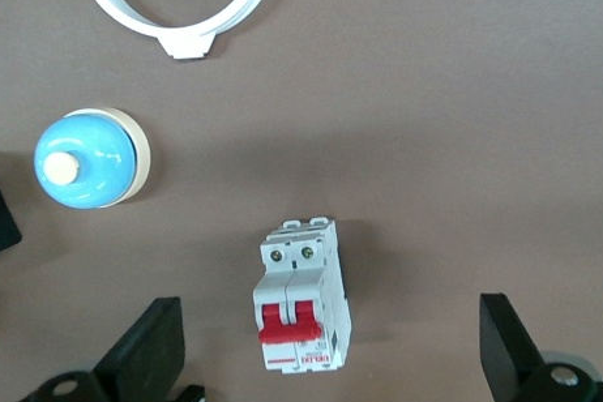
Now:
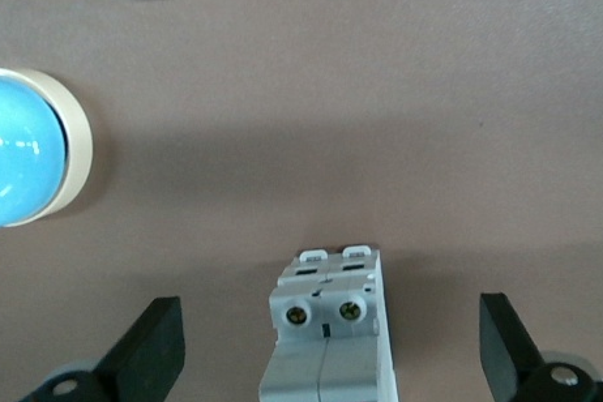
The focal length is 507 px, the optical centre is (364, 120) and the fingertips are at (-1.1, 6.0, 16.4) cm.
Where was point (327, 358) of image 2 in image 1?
[293, 277]
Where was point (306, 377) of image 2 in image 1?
[279, 286]
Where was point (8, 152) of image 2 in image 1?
[103, 160]
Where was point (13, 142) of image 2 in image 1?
[105, 155]
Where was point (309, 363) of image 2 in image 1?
[282, 280]
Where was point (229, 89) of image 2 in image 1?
[235, 118]
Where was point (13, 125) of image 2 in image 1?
[105, 144]
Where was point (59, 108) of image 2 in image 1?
[130, 133]
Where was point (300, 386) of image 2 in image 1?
[276, 291]
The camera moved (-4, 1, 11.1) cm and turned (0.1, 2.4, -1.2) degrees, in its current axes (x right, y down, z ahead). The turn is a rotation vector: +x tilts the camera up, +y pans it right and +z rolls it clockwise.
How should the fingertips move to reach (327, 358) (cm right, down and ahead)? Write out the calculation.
Match in image 1: (293, 277)
Lens distortion: small
Without the rotation = (293, 277) rotated by (-0.1, -2.4, 1.2) degrees = (268, 277)
Disparity in y = 277 − 358 = -81 px
Pixels from centre = 277 − 120 = 157 px
Depth = (focal length × move down − pixels from centre × move ahead) ÷ disparity = (507 × 1 − 157 × 11.1) ÷ (-81) = (507 − 1742.7) ÷ (-81) = -1235.7 ÷ (-81) = 15.3 cm
Right of the camera = (x − centre x) × depth ÷ focal length = (327 − 364) × 15.3 ÷ 507 = -1.1 cm
Down from the camera = (y − centre y) × depth ÷ focal length = (358 − 120) × 15.3 ÷ 507 = 7.2 cm
From the fingertips = (right, down, depth) − fingertips = (-1.1, 7.2, 15.3) − (-1.1, 6.0, 16.4) = (0.0, 1.2, -1.1) cm
Is that point where the fingertips would close? maybe
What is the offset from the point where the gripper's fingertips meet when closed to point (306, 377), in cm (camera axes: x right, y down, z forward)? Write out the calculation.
Match in image 1: (279, 286)
Lens distortion: small
Without the rotation = (279, 286) rotated by (-0.1, -2.4, 1.2) degrees = (253, 286)
Disparity in y = 286 − 377 = -91 px
Pixels from centre = 286 − 120 = 166 px
Depth = (focal length × move down − pixels from centre × move ahead) ÷ disparity = (507 × 1 − 166 × 11.1) ÷ (-91) = (507 − 1842.6) ÷ (-91) = -1335.6 ÷ (-91) = 14.7 cm
Right of the camera = (x − centre x) × depth ÷ focal length = (306 − 364) × 14.7 ÷ 507 = -1.7 cm
Down from the camera = (y − centre y) × depth ÷ focal length = (377 − 120) × 14.7 ÷ 507 = 7.5 cm
From the fingertips = (right, down, depth) − fingertips = (-1.7, 7.5, 14.7) − (-1.1, 6.0, 16.4) = (-0.6, 1.5, -1.7) cm
Is that point where the fingertips would close? maybe
